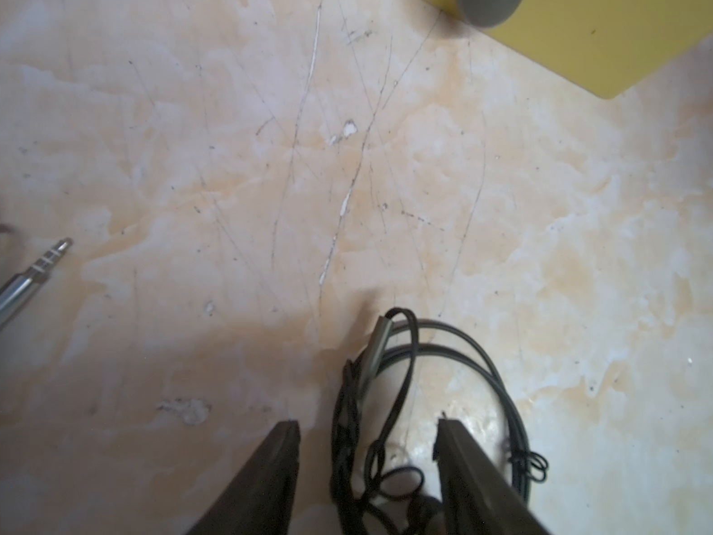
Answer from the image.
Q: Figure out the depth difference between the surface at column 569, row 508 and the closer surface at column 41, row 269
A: 24 millimetres.
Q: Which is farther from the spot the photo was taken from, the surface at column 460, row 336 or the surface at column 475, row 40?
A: The surface at column 475, row 40.
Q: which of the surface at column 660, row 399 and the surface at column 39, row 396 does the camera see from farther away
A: The surface at column 660, row 399.
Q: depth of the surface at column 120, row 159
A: 114 millimetres.
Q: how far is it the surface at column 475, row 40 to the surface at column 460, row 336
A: 139 millimetres.
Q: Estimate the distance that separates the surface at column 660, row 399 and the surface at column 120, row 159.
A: 255 millimetres.
